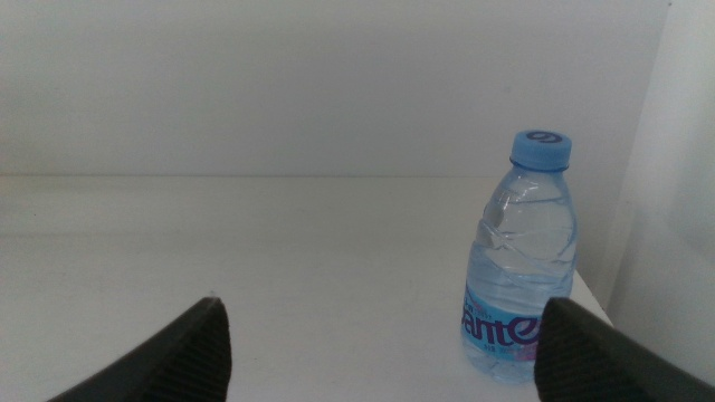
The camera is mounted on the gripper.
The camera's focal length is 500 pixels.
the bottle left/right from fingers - right 88 mm
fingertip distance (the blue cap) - 190 mm
